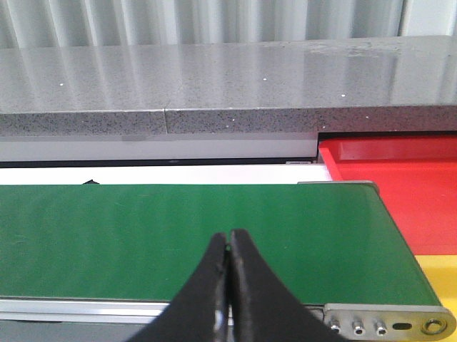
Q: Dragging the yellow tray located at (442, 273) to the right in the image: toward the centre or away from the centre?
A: away from the centre
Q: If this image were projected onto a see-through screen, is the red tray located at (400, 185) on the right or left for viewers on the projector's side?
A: right
